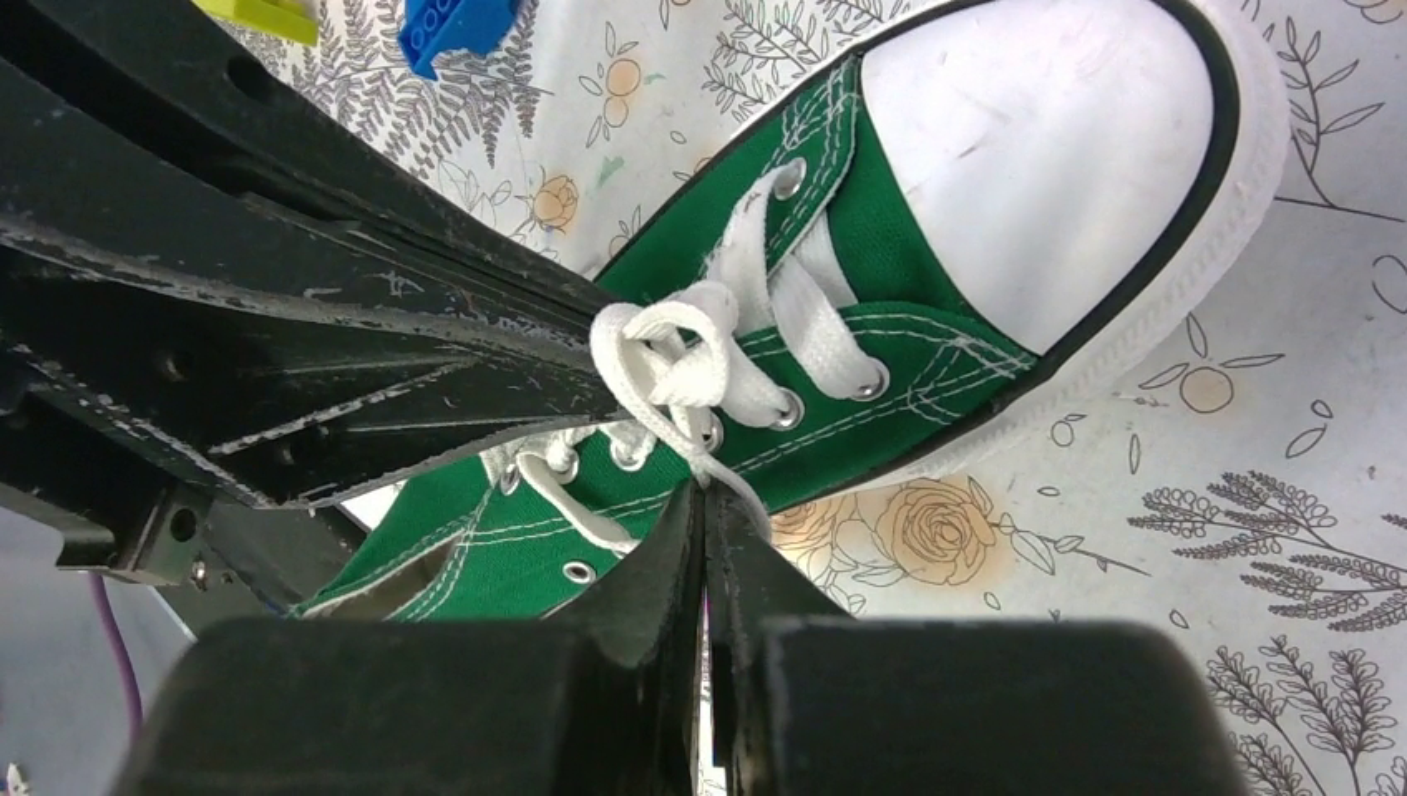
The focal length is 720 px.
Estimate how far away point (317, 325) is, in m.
0.12
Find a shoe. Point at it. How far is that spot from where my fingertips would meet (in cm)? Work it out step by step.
Where the fingertips would meet: pixel (706, 494), depth ≈ 14.9 cm
Shoe: pixel (954, 232), depth ≈ 12.6 cm
Ahead = object depth - fingertip depth = 12.6 - 14.9 = -2.3 cm
Right of the fingertips ≈ 4.4 cm
Down from the fingertips ≈ -4.9 cm
Total distance = √(ahead² + right² + down²) = √((-2.3)² + 4.4² + (-4.9)²) = 7.0 cm
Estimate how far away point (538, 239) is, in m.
0.24
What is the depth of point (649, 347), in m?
0.12
